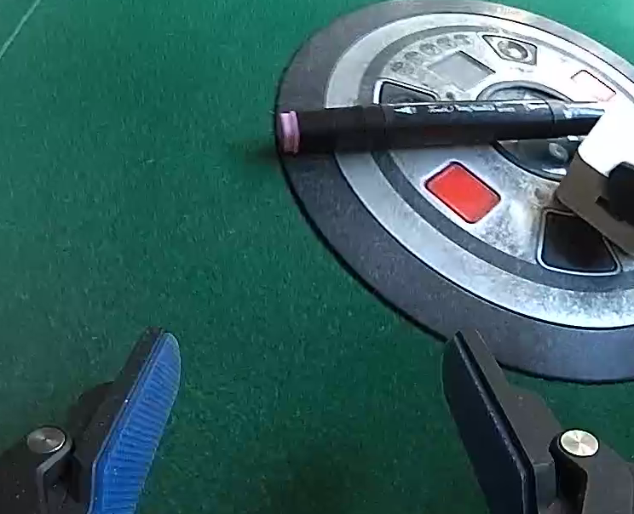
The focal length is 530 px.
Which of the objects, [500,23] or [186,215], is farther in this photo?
[500,23]

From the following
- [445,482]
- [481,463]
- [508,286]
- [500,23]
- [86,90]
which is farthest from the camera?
[500,23]

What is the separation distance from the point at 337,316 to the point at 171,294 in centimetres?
5.1

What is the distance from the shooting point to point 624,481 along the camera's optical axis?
0.066 meters

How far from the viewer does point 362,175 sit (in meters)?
0.190

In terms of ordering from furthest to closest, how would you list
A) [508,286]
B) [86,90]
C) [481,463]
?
[86,90], [508,286], [481,463]

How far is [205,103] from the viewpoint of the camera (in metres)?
0.208

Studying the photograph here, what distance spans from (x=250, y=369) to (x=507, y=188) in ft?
0.387

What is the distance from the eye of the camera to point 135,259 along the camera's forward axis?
164 millimetres

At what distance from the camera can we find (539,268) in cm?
17.3

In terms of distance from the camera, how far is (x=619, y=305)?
166mm

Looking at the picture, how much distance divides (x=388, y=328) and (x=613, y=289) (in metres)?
0.087

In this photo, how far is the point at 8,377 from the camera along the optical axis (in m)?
0.136

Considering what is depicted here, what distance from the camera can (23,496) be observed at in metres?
0.063

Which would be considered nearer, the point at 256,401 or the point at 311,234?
the point at 256,401

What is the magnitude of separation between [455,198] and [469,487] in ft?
0.334

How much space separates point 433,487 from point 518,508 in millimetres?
65

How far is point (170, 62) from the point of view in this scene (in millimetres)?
223

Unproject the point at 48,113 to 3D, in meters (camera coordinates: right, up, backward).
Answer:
(-0.115, 0.060, -0.199)

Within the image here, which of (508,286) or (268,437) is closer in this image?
(268,437)

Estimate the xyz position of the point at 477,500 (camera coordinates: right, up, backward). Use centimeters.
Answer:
(4.4, -6.8, -12.9)

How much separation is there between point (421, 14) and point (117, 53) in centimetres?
16.3

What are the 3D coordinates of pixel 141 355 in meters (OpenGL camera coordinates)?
(-0.036, -0.020, -0.102)
